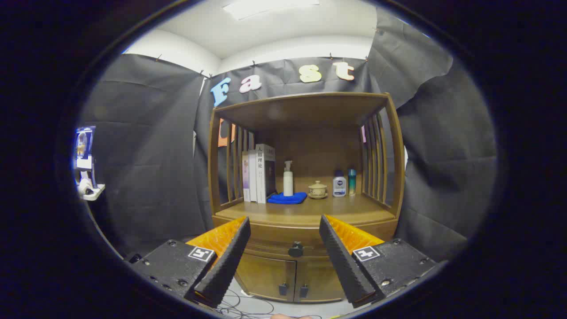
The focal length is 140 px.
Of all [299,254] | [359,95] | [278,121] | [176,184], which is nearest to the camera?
[299,254]

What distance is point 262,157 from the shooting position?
555 millimetres

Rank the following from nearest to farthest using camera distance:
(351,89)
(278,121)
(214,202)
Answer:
1. (214,202)
2. (278,121)
3. (351,89)

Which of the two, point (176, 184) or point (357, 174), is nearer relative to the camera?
point (357, 174)

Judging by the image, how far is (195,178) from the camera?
1065 mm

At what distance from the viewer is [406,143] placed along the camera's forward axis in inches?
29.63

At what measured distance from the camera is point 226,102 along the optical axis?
119.0cm

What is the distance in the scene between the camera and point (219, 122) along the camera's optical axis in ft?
1.409

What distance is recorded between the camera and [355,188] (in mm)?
615

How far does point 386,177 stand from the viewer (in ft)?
1.217

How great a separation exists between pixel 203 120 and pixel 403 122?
66.55 inches

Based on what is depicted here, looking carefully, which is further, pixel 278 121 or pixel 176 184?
pixel 176 184

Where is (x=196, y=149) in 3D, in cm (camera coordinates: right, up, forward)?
(-82.2, 12.3, 109.6)

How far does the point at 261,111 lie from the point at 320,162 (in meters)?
0.378

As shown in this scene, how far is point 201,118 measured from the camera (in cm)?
112.3

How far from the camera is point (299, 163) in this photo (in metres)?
0.680

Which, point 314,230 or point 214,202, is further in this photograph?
point 214,202

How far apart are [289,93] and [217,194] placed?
111.4 centimetres

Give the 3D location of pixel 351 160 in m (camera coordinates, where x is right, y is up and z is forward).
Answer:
(0.302, 0.006, 0.628)

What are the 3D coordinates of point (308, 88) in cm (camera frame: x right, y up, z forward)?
(18.7, 74.6, 110.5)

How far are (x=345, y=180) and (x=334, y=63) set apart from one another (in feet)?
4.526

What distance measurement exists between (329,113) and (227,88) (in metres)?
1.254

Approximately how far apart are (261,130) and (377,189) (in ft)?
1.941
